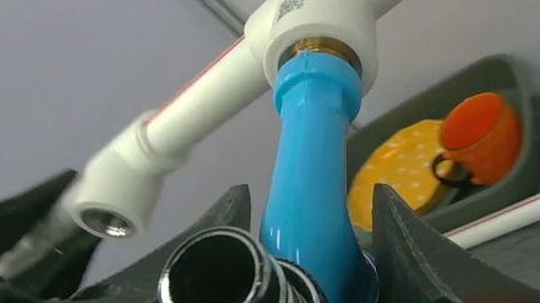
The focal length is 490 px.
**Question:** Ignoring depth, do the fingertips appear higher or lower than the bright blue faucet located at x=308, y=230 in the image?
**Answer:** higher

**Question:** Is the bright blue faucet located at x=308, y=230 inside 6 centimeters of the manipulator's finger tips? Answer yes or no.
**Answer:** yes

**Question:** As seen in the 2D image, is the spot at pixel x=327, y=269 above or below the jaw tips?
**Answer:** below

